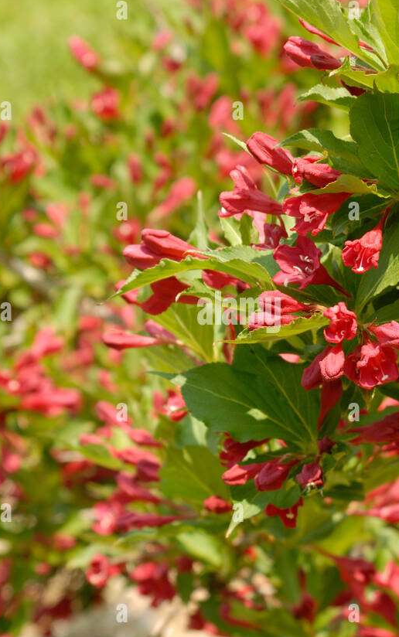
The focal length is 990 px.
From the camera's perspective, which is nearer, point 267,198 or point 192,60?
point 267,198

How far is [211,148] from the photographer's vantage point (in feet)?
9.51

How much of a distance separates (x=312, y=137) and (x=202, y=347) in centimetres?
40

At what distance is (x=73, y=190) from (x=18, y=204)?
0.17m

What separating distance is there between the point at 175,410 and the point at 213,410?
0.80 feet

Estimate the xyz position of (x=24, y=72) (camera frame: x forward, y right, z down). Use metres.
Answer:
(6.72, -1.17, -1.65)

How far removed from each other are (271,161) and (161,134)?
1708 millimetres

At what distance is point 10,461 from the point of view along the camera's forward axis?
2488mm

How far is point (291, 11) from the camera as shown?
45.3 inches

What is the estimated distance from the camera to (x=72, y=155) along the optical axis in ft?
9.64

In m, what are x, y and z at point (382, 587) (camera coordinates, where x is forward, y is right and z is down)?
(2.01, 0.38, 0.55)

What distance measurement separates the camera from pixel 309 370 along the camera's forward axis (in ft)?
3.92

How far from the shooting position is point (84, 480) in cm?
272

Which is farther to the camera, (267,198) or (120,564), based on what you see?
(120,564)

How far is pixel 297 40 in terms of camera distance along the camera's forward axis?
50.0 inches

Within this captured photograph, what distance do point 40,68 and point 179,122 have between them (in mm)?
4012

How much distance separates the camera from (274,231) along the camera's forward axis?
137cm

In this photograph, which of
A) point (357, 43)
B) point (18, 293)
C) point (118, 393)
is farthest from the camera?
point (18, 293)

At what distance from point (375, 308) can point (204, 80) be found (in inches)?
76.3

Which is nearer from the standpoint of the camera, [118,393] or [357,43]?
[357,43]

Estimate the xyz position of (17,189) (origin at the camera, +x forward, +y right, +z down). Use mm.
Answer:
(2785, -507, -360)

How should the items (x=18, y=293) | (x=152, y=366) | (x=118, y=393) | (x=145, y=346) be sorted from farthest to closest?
(x=18, y=293) → (x=118, y=393) → (x=152, y=366) → (x=145, y=346)

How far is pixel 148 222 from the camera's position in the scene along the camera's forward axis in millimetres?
2703
